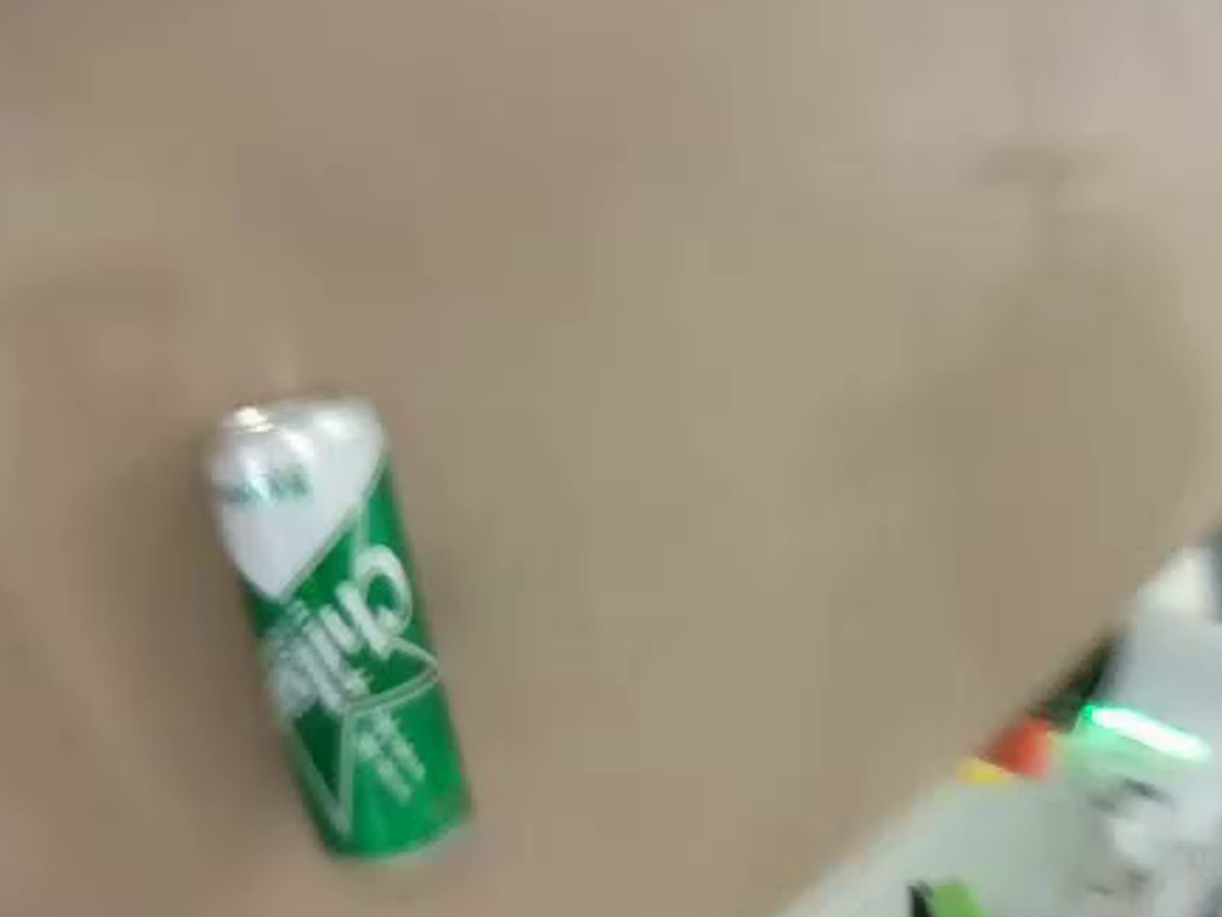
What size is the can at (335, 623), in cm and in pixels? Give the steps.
Real span ≈ 13.9 cm
Edge pixels: (283, 401), (390, 855)
Span in the image = sqrt((390 - 283)^2 + (855 - 401)^2) = 466 px
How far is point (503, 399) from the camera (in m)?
0.342
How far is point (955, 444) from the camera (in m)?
0.466
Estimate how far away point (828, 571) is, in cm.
43.6
